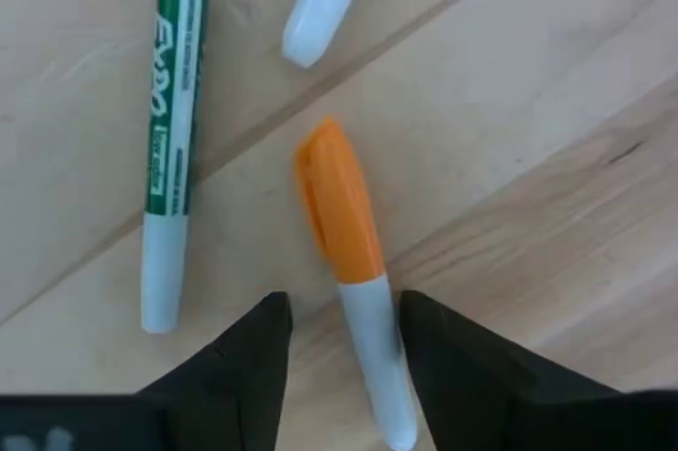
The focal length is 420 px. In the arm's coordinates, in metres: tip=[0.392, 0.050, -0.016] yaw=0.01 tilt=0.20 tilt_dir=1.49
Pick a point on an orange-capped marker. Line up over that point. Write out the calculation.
Orange-capped marker: at (326, 166)
Going straight down, the gripper lands at: (344, 302)
Error right in the picture ~ -0.007 m
Error up in the picture ~ 0.035 m
Picture right, in the arm's axes = (cos(yaw), sin(yaw)) = (cos(0.01), sin(0.01)) = (1.000, 0.010)
Picture up, in the arm's axes = (-sin(yaw), cos(yaw)) = (-0.010, 1.000)
Move = error right * picture right + error up * picture up = -0.007 * (1.000, 0.010) + 0.035 * (-0.010, 1.000) = (-0.007, 0.035) m
New position = tip + move = (0.392, 0.050) + (-0.007, 0.035) = (0.385, 0.085) m
Distance to move = sqrt((-0.007)**2 + 0.035**2) = 0.036 m
Lined up already (within 0.02 m)? 0.036 >= 0.02, so no
